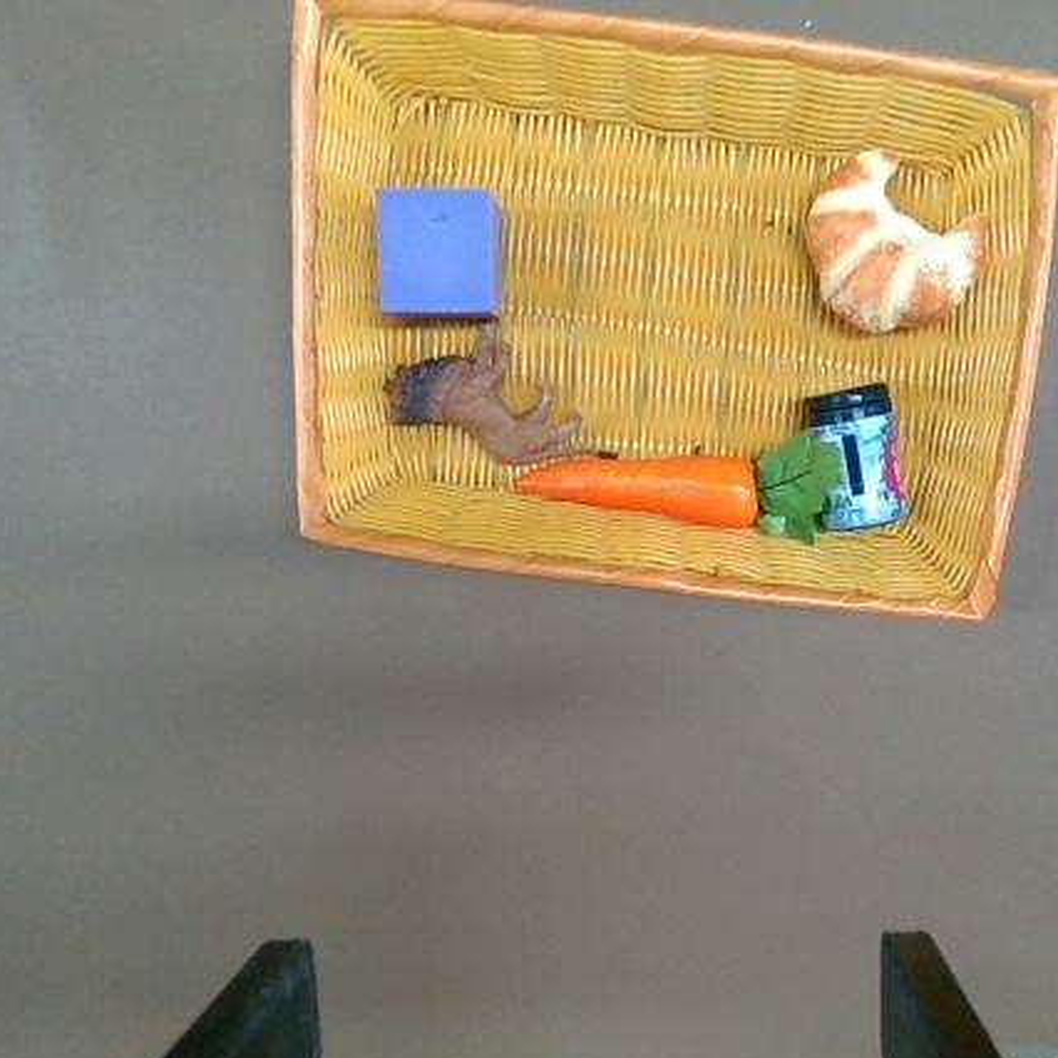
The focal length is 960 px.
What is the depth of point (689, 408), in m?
0.578
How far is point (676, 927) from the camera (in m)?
0.638
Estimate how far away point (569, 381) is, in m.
0.576
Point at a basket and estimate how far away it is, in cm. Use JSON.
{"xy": [651, 155], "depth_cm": 54.8}
